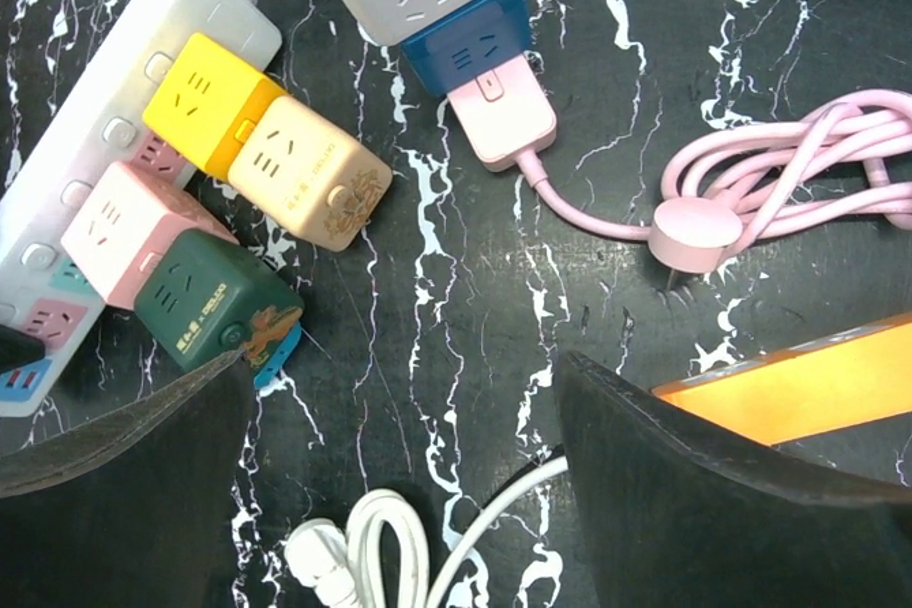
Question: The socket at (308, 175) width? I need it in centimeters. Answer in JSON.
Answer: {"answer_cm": 7.5}

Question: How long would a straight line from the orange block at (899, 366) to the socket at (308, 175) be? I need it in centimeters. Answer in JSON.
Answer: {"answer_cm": 26.4}

